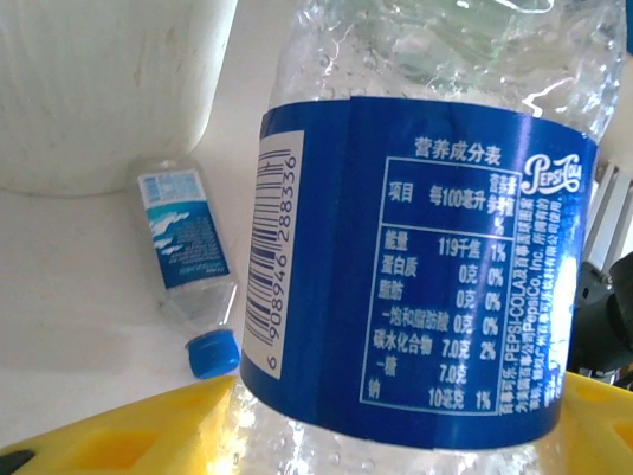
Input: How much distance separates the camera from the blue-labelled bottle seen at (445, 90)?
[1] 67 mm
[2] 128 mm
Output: [1] 67 mm
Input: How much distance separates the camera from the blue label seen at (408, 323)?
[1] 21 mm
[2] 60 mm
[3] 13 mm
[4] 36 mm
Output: [2] 60 mm
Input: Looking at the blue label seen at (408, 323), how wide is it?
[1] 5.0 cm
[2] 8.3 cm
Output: [1] 5.0 cm
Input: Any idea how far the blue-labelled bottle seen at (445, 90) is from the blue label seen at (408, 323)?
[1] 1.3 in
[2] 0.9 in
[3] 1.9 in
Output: [1] 1.3 in
